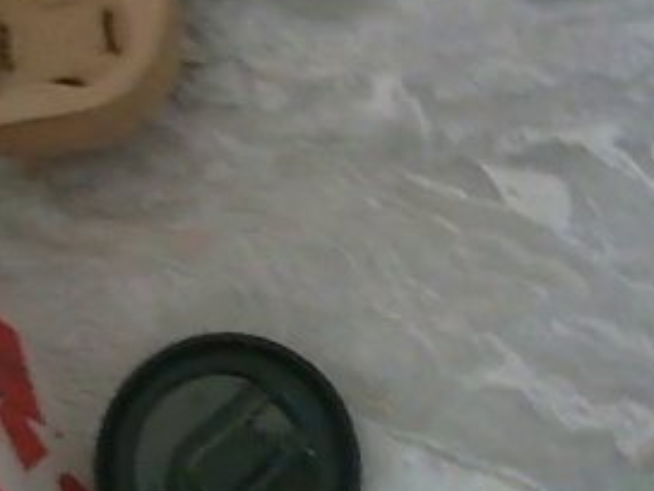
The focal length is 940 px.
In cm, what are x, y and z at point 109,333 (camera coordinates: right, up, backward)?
(-8.8, -3.6, -37.6)

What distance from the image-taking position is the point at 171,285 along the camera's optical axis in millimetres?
378

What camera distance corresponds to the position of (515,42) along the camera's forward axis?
390 millimetres

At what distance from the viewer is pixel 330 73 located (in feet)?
1.29

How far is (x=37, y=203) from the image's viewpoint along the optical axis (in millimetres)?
392

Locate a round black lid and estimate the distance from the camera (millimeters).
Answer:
(229, 468), 309 millimeters

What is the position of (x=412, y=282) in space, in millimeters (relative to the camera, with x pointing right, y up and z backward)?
(31, -14, -371)

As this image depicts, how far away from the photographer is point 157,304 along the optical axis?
1.237 feet

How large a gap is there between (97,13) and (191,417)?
0.17 metres

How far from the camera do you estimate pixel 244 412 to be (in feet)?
1.02

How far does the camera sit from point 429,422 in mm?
359

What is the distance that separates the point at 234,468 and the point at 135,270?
106mm

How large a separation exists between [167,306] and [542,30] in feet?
0.61

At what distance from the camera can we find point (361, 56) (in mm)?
394

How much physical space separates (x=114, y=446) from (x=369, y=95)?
0.17 m
